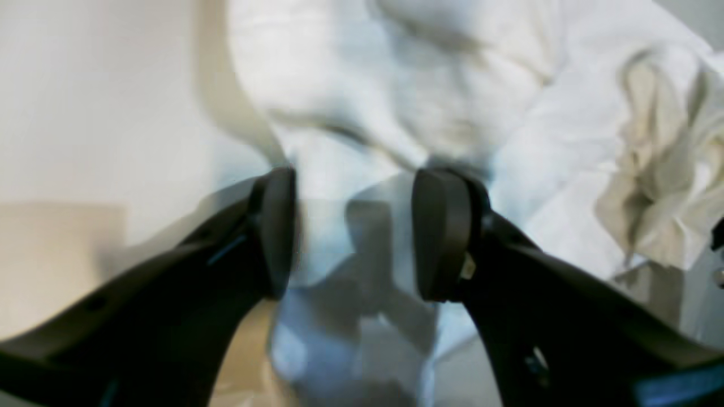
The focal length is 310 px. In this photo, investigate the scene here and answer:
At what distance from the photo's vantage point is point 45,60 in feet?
0.310

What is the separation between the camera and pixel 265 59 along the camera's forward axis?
0.370 ft

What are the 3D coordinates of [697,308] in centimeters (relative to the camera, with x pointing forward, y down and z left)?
(25.6, 8.7, -28.0)

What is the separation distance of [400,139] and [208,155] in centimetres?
7.2

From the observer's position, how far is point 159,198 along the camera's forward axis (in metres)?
0.108

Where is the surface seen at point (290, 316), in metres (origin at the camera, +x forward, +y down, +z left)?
(0.126, 0.045, 0.032)

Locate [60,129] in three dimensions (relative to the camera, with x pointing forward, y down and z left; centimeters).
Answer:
(9.7, -2.5, 9.9)

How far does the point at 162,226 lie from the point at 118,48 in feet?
0.202

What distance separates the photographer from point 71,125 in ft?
0.322

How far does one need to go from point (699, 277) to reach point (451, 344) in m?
0.252

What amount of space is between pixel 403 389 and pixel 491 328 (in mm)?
86

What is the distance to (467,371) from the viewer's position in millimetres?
166

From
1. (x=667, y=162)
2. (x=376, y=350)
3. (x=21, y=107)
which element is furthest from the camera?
(x=667, y=162)

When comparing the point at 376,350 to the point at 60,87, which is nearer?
the point at 60,87

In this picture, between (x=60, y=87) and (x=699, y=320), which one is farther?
(x=699, y=320)

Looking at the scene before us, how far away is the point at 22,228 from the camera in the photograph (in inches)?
3.74

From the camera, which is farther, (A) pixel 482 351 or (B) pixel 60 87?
(A) pixel 482 351

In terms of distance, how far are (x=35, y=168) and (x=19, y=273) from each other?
34mm

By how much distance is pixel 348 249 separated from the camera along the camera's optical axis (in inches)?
4.89

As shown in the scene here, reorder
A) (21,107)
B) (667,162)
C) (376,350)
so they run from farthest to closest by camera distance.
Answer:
(667,162)
(376,350)
(21,107)

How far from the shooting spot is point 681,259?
0.645 feet

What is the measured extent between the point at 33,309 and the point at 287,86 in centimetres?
11.1

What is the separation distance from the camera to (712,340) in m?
0.271
